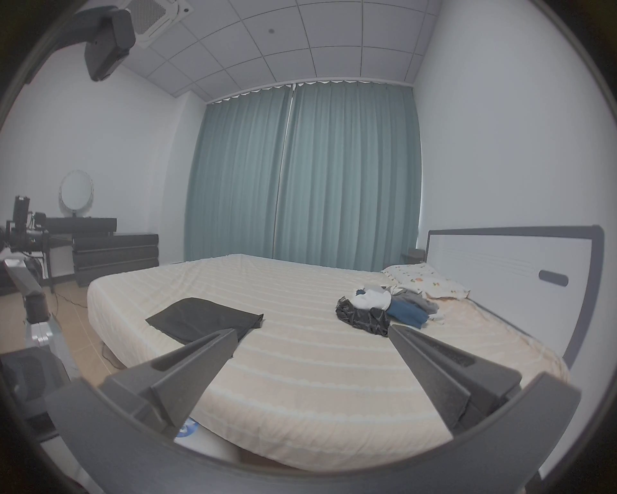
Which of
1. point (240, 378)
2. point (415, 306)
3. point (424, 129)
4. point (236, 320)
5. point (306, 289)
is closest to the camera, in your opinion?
point (240, 378)

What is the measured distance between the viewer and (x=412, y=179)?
164.6 cm

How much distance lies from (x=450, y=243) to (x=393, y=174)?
41.40 inches

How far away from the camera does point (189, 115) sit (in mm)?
1845

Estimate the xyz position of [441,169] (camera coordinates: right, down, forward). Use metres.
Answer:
(1.229, -0.712, 1.194)

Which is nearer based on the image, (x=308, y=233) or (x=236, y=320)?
(x=236, y=320)

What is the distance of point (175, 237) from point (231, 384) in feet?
8.89

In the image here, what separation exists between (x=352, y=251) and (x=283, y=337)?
1.52 m

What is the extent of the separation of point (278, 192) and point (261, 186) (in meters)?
0.25

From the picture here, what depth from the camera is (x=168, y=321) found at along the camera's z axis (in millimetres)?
399

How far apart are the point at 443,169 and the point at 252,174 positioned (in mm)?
2151

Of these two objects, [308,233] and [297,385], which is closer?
[297,385]

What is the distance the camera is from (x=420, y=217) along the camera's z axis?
5.410 ft

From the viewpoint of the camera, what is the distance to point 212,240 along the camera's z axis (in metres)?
2.22

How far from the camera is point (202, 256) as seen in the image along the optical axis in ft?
7.48

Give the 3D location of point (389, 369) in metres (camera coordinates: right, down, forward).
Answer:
(0.210, 0.312, 0.343)

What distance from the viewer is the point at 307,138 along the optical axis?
1.84m

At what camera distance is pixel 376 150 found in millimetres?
1697

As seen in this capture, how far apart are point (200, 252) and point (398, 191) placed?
2840mm

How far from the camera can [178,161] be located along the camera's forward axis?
1950 millimetres

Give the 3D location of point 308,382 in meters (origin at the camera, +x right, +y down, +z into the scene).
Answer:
(0.001, 0.295, 0.306)

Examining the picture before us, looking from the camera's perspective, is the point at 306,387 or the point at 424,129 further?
the point at 424,129

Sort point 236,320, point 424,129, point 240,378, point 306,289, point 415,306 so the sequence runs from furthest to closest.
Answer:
point 424,129 → point 306,289 → point 415,306 → point 236,320 → point 240,378
